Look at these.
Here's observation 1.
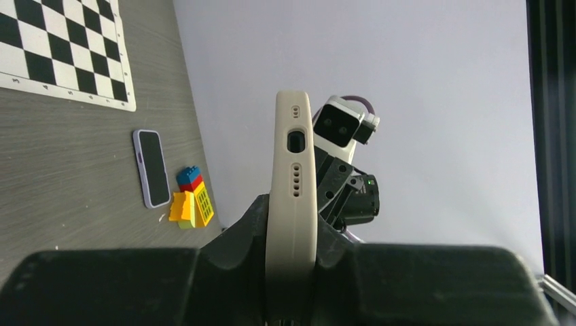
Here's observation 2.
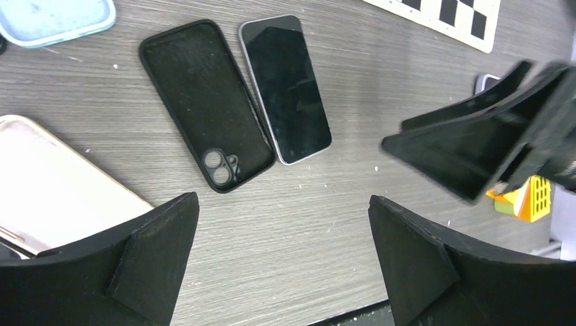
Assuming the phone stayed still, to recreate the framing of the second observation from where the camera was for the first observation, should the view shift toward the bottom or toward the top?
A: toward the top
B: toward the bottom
B

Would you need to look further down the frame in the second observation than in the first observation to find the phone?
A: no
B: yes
A

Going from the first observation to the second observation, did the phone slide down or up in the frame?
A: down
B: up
B

